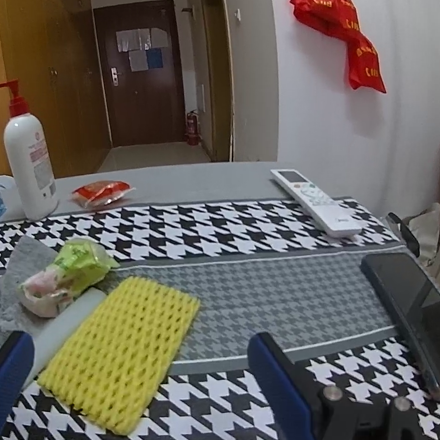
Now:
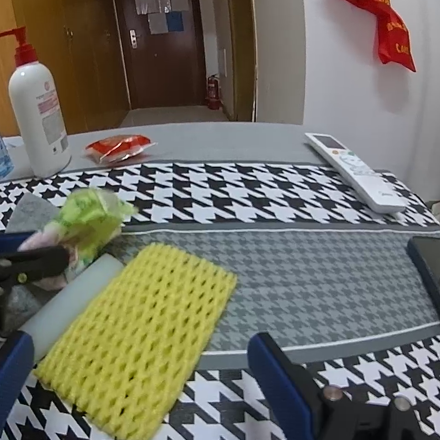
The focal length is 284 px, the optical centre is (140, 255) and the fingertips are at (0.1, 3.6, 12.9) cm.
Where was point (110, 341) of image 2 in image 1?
[99, 354]
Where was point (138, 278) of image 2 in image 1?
[119, 304]
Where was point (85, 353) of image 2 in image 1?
[78, 364]
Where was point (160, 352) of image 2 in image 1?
[138, 361]
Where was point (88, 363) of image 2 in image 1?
[82, 371]
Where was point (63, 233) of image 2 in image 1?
[61, 275]
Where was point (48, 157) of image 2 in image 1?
[39, 201]
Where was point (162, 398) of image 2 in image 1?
[141, 395]
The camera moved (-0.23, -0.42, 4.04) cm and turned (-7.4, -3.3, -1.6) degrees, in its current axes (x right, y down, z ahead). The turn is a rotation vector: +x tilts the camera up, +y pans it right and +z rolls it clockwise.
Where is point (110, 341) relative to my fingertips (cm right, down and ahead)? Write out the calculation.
Match in image 1: (99, 354)
Lens distortion: too large to triangulate
Depth ≈ 13.9 cm
Right of the camera ≈ -1.5 cm
Down from the camera ≈ 4.4 cm
Offset = (right, down, depth) - fingertips = (-1.5, 4.4, 13.9) - (0.1, 3.6, 12.9) = (-1.6, 0.8, 1.0) cm
Would closing now pinch that exact spot? maybe
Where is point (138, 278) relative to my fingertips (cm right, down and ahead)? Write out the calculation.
Match in image 1: (119, 304)
Lens distortion: too large to triangulate
Depth ≈ 16.8 cm
Right of the camera = (x - centre x) * depth / focal length = (138 - 140) * 16.8 / 284 = -0.1 cm
Down from the camera = (y - centre y) * depth / focal length = (278 - 255) * 16.8 / 284 = 1.4 cm
Offset = (right, down, depth) - fingertips = (-0.1, 1.4, 16.8) - (0.1, 3.6, 12.9) = (-0.2, -2.2, 3.9) cm
Would closing now pinch that exact spot? no
